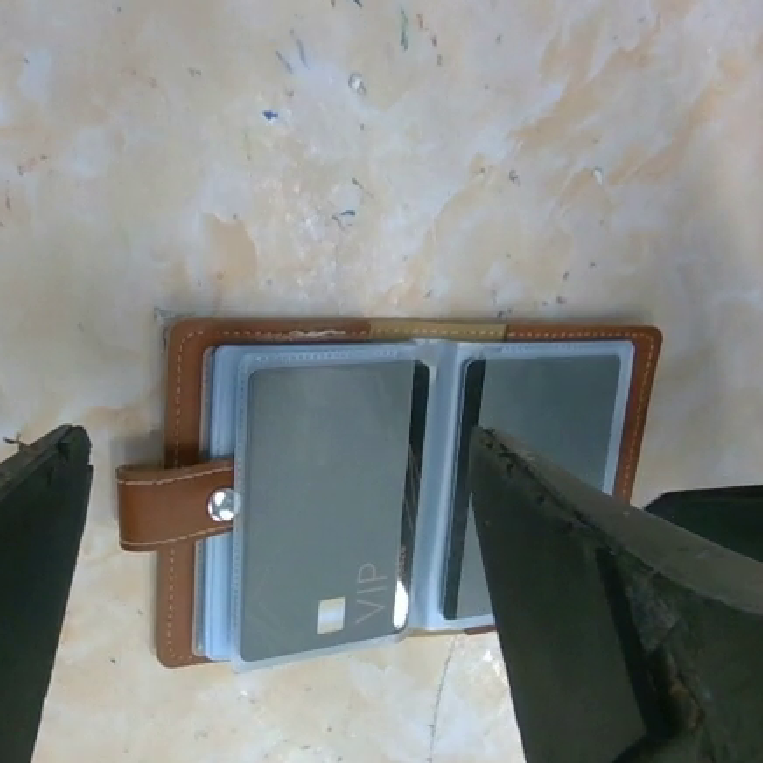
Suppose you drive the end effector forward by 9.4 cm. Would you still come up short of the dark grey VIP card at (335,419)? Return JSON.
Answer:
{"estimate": false}
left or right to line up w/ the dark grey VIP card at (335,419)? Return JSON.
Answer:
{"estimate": "right"}
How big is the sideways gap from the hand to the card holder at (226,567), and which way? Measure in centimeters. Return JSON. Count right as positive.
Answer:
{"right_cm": -1.5}
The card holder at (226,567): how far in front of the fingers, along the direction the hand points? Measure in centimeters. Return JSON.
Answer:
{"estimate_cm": 0.9}
